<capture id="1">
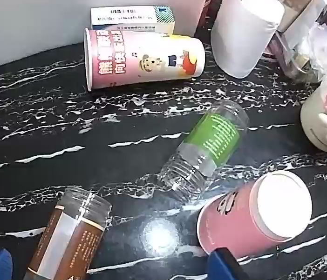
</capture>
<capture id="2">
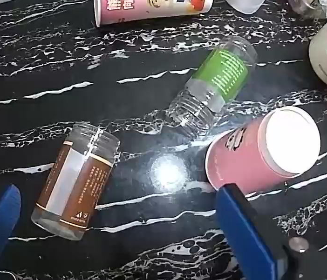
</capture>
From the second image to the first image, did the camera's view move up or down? up
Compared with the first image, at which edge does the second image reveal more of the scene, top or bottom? bottom
